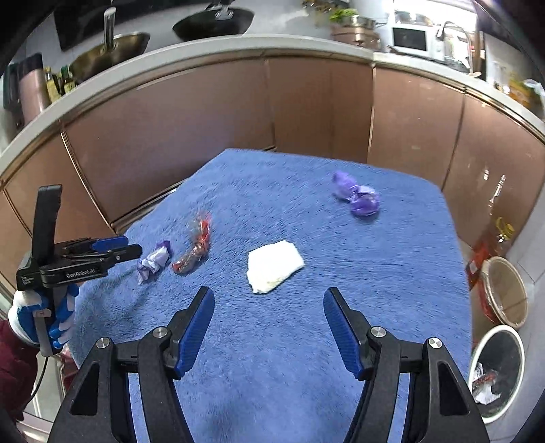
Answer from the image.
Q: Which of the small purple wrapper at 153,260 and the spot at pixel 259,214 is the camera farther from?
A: the spot at pixel 259,214
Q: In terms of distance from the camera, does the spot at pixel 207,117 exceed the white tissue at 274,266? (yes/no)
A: yes
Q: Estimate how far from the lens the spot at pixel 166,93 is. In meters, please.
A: 0.374 meters
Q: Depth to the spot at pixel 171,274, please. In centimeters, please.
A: 28.3 centimeters
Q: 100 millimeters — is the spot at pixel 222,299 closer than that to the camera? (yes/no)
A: no
